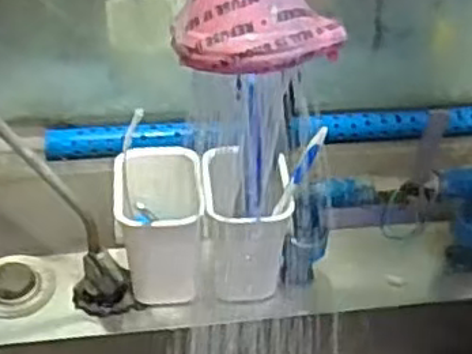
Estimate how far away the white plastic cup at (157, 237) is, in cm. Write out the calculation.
Endpoints: (155, 147), (160, 308)
Real size ≈ 13.7 cm
Size in the image = √((160 − 155)² + (308 − 147)²) = 161 px
Focal length ≈ 800 px
Depth = focal length × real size / size in the image = 800 × 13.7 / 161 = 68.1 cm
